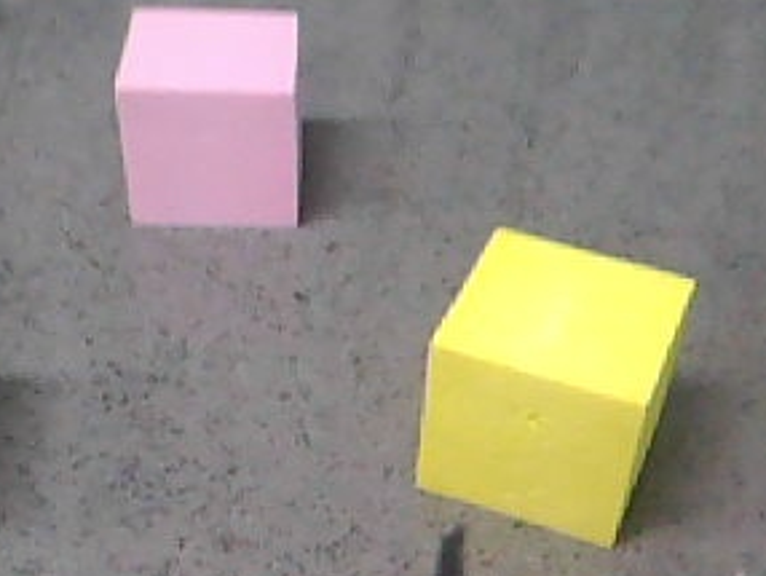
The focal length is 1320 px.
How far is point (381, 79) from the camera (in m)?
0.580
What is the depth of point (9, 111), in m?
0.547
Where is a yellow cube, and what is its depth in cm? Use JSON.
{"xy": [555, 344], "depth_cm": 36.1}
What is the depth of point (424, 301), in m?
0.465
